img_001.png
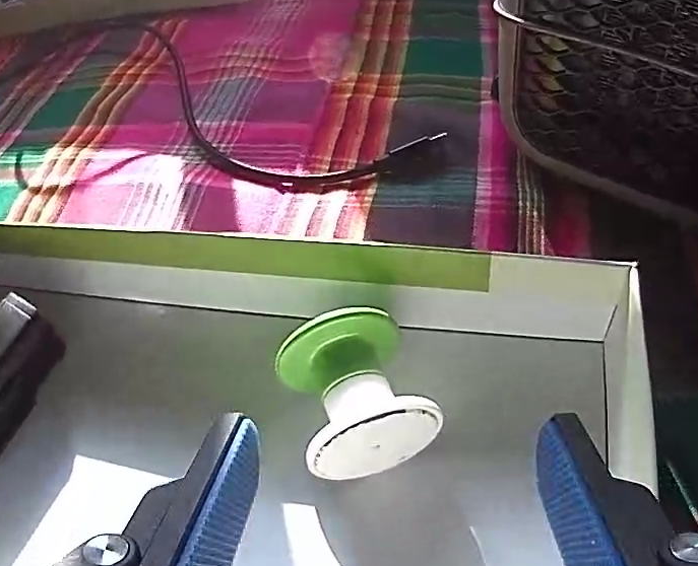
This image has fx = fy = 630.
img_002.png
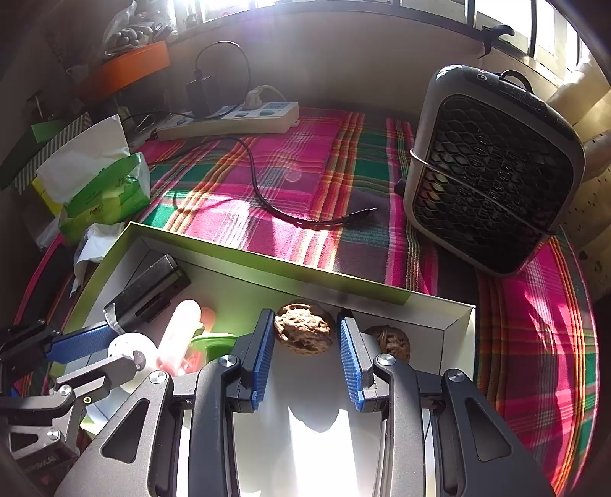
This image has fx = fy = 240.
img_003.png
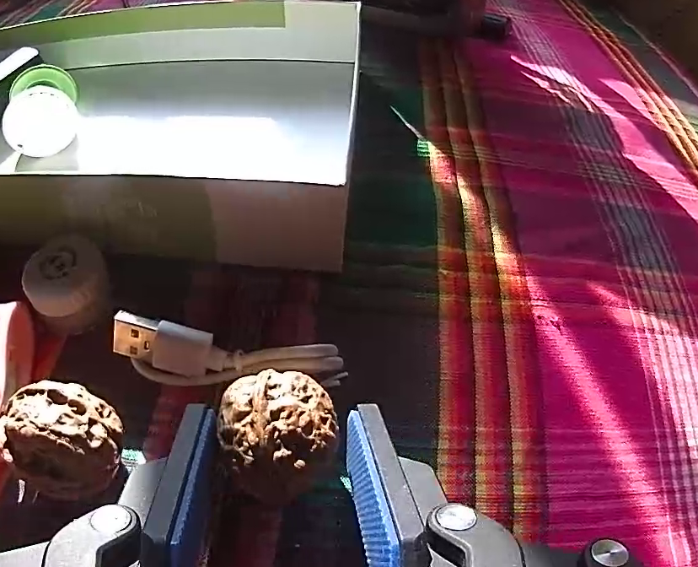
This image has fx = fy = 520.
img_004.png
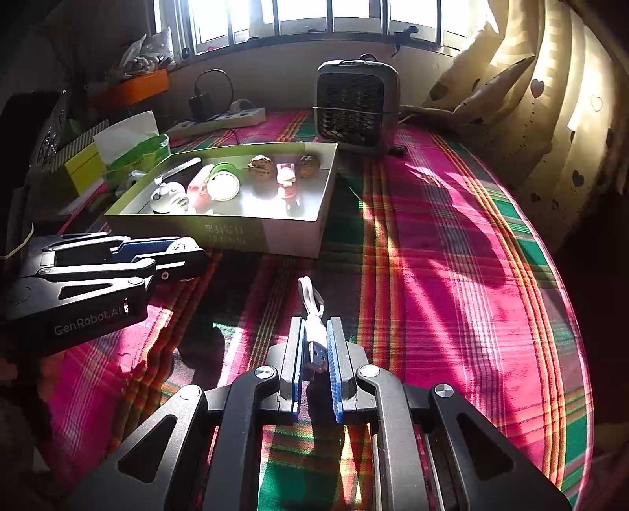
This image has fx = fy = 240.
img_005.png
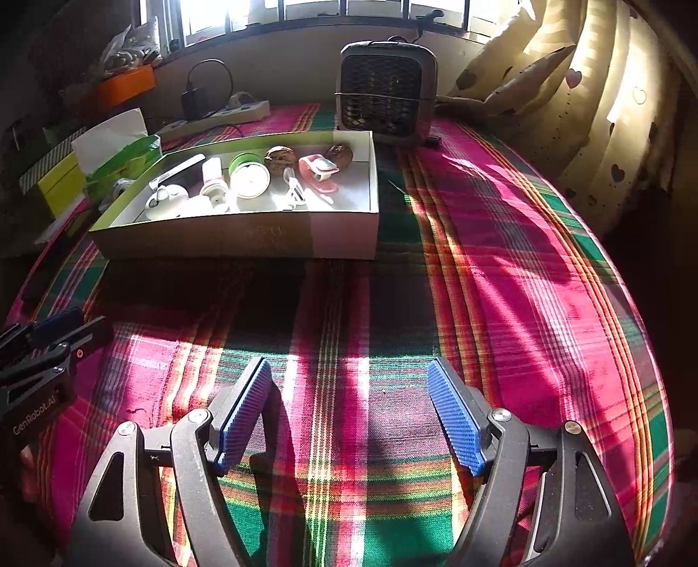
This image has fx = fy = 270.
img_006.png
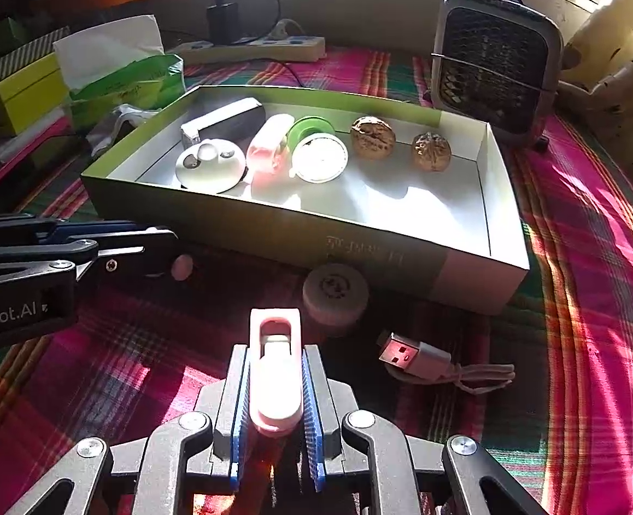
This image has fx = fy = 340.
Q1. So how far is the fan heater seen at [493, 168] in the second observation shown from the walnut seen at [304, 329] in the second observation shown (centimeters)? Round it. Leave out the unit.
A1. 14

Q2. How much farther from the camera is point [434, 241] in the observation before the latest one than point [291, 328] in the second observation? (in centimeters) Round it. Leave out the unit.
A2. 7

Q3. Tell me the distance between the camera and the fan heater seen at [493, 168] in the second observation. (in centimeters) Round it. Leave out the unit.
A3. 9

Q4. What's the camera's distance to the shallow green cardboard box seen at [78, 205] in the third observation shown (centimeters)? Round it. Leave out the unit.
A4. 14

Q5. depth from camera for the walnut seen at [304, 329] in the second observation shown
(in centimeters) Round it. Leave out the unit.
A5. 10

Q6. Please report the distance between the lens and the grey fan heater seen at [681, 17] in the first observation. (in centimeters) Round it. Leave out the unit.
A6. 14

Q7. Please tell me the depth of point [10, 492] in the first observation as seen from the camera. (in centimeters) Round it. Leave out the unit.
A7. 16

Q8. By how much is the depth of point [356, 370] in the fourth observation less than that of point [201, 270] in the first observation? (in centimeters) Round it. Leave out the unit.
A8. 10

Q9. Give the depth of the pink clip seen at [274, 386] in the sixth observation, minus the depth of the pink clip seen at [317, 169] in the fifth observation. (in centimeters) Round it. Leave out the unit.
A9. -10

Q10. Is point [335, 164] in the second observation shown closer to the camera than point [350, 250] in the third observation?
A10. no

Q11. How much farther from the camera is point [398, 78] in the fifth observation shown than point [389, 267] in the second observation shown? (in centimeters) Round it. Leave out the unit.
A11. 6

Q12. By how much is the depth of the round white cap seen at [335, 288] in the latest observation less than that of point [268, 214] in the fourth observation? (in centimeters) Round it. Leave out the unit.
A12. 9

